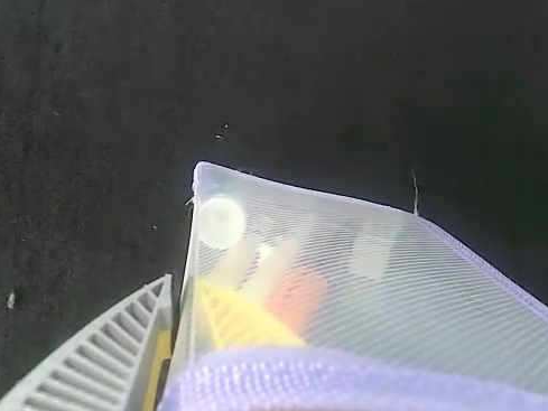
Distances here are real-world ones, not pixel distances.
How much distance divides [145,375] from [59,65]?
0.20m

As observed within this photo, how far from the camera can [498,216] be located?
0.29m

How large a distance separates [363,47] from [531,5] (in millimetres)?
92

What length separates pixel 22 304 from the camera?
0.833 feet

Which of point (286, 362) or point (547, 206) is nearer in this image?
point (286, 362)

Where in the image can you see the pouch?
(370, 282)

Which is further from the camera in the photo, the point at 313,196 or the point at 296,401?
the point at 313,196

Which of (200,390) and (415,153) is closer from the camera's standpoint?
(200,390)

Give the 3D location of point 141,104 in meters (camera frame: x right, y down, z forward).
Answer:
(-0.067, -0.051, 0.255)

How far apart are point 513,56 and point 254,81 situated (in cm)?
13.7

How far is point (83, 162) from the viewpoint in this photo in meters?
0.25

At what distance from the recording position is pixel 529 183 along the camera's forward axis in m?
0.29

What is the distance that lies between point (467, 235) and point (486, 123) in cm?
6.0

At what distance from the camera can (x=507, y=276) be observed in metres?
0.29

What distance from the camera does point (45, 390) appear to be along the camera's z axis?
87 mm

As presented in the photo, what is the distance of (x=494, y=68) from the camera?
280 mm

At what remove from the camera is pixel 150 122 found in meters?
0.26

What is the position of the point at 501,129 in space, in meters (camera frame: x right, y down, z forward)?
(0.120, -0.040, 0.284)
